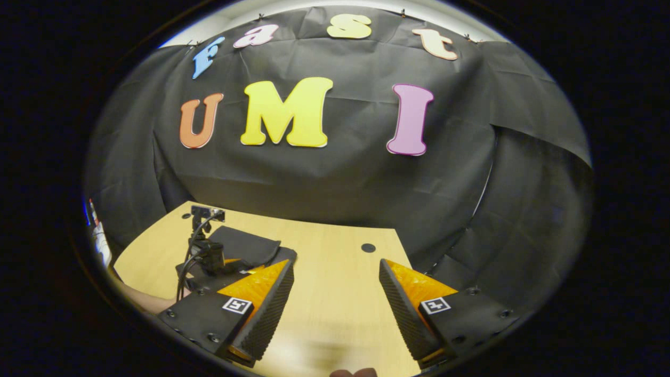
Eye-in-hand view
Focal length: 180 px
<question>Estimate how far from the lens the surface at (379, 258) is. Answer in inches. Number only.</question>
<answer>20.2</answer>
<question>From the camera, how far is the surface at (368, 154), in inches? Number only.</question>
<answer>22.9</answer>
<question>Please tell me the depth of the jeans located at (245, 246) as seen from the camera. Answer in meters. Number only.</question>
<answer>0.497</answer>
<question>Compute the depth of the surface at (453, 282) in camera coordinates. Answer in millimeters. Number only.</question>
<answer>628</answer>
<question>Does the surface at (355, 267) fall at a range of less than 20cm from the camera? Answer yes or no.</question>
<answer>no</answer>
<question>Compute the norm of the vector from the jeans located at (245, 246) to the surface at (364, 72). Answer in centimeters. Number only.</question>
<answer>82.1</answer>
